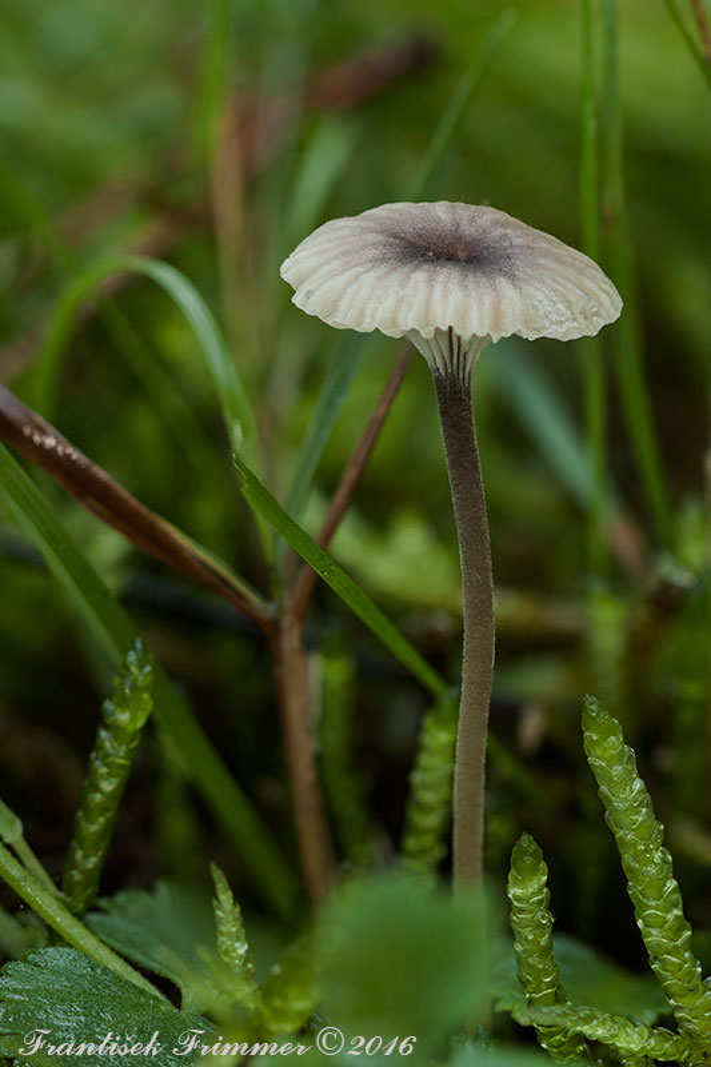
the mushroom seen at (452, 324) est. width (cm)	1.0
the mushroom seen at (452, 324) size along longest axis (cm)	2.3
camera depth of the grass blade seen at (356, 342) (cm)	6.5
